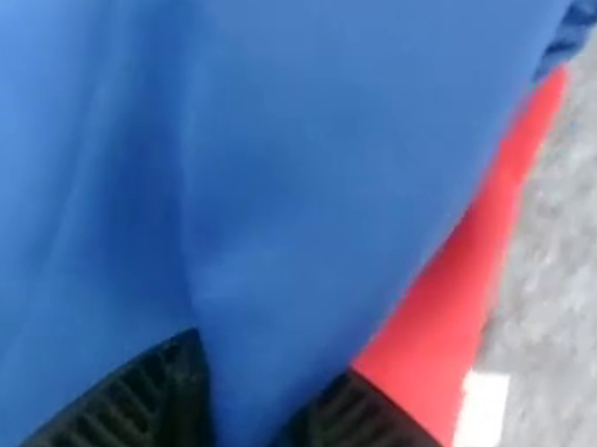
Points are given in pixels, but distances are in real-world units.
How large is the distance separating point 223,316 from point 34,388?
0.128 ft

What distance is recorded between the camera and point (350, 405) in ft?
0.374

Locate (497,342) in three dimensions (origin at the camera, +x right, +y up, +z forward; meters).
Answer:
(0.044, -0.027, 0.176)

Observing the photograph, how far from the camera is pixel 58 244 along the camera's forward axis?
0.451 feet

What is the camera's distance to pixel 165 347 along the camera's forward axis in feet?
0.418

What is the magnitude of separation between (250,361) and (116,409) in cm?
2.3

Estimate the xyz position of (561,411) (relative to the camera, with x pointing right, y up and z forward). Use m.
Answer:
(0.059, -0.042, 0.180)

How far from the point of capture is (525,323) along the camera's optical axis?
0.577 feet

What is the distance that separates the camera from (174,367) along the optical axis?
0.402ft

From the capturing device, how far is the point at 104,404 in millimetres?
109

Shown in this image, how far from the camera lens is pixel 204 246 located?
0.130 meters

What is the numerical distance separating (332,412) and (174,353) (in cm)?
2.9

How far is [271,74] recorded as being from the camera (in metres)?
0.125

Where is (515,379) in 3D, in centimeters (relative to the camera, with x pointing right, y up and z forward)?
(4.9, -3.5, 17.8)

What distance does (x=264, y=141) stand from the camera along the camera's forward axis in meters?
0.126
